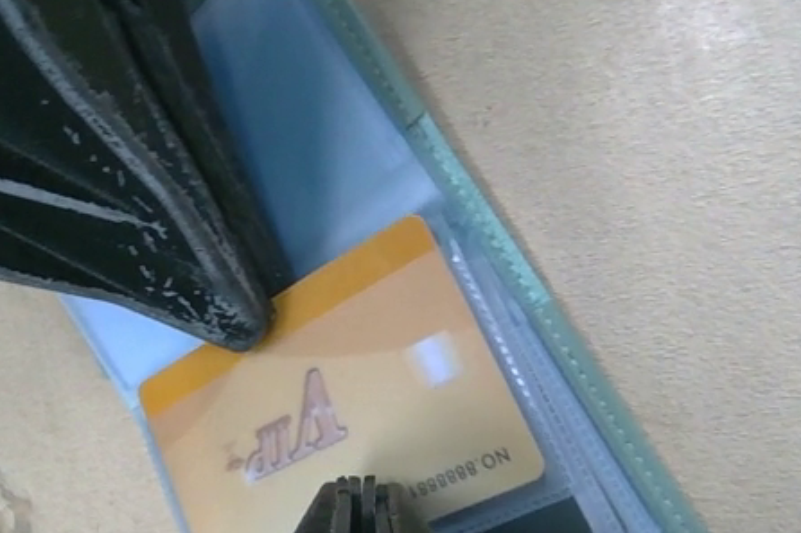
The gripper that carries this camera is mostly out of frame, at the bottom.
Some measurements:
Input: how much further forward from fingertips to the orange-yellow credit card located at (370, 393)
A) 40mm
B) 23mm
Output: B)
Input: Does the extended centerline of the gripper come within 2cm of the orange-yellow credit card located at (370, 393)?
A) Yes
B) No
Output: A)
